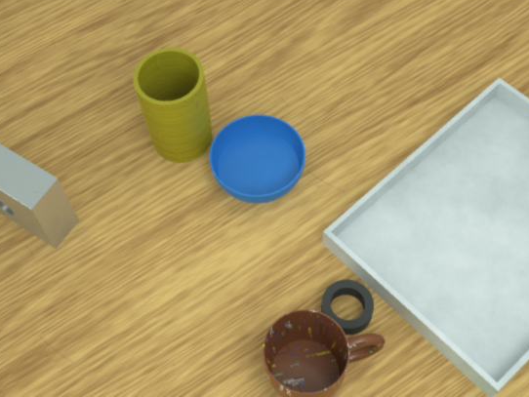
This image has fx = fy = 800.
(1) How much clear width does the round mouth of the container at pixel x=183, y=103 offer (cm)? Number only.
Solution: 6.1
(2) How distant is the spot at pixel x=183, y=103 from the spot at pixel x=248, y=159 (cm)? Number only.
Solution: 12.1
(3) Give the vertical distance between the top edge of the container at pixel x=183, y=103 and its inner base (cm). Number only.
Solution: 11.0
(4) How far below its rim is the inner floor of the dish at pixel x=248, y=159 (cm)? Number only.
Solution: 2.4
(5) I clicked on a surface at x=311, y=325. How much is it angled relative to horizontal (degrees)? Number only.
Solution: 87
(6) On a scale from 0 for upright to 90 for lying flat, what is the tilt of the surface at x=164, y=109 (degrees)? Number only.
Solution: 1
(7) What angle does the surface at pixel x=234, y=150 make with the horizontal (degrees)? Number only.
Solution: 0
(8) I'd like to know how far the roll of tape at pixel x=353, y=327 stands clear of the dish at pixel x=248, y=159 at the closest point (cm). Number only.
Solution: 10.7
